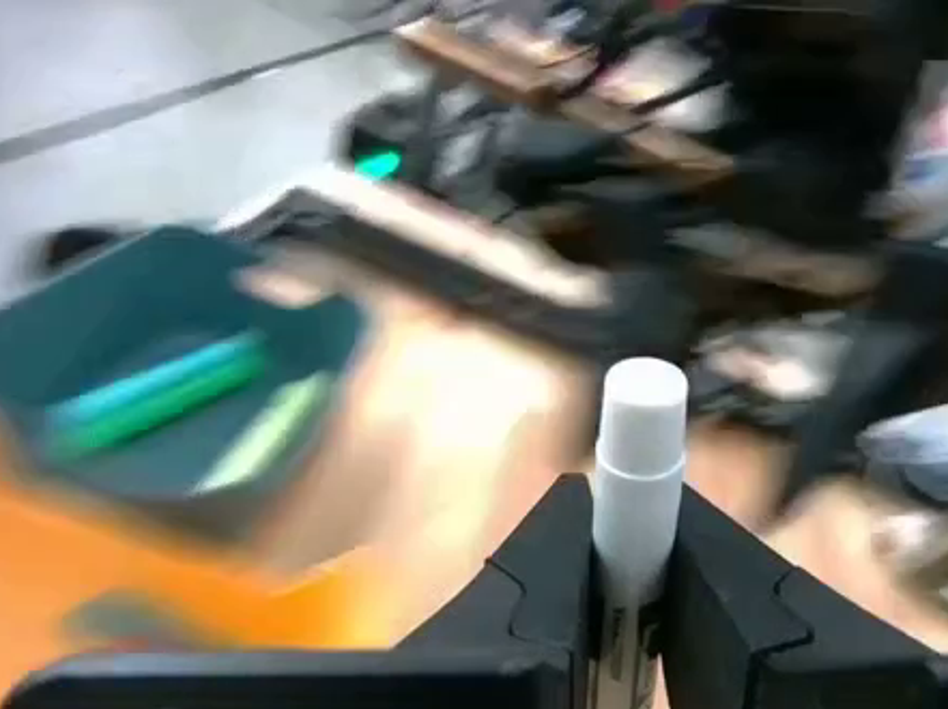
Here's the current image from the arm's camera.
<question>What's the distance from my viewpoint to the white cap?
A: 3.5 cm
B: 7.4 cm</question>
<answer>B: 7.4 cm</answer>
<question>Along whichever side is longest, how long is the white cap in cm?</question>
<answer>1.3 cm</answer>
